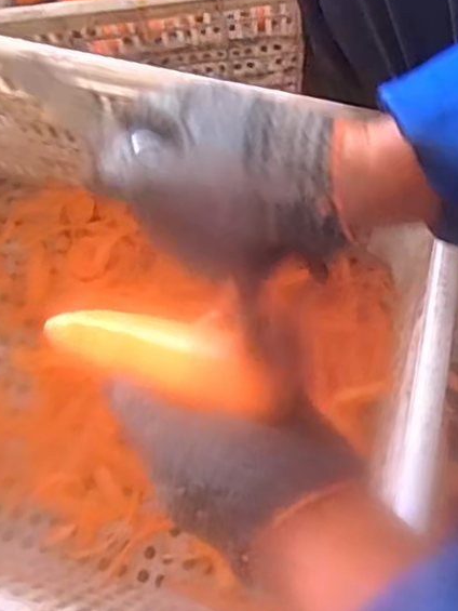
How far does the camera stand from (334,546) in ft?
1.120

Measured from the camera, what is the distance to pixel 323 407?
76.9cm

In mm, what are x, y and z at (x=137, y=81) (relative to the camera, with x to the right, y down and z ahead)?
(-78, -192, 606)

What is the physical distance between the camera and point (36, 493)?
2.672 feet

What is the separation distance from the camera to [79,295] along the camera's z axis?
2.907 feet

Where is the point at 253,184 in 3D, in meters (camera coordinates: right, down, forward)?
(0.011, -0.055, 0.320)

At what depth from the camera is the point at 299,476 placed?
359 mm

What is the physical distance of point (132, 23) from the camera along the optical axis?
28.64 inches

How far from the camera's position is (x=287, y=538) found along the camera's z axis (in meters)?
0.341

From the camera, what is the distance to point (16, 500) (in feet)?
2.690

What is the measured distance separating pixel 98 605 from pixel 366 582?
15.88 inches

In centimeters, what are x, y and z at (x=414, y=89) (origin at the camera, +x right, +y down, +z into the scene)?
(8.9, -10.3, 33.2)

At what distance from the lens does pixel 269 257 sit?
33.8cm
